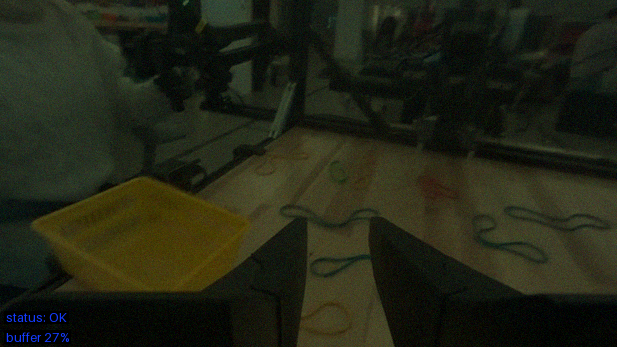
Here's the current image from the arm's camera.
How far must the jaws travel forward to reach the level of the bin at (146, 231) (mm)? ~197 mm
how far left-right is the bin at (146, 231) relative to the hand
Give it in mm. 187 mm to the left
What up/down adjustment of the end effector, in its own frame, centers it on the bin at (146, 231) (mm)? 119 mm down
